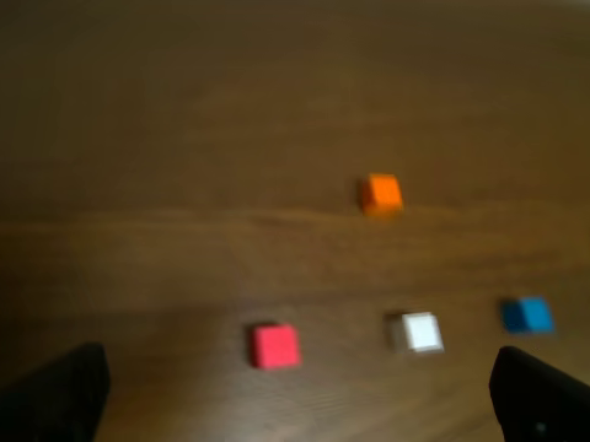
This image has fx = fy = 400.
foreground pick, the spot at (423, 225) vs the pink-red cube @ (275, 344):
the pink-red cube @ (275, 344)
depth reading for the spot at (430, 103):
18 in
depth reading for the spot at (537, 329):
13 in
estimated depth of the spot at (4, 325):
10 in
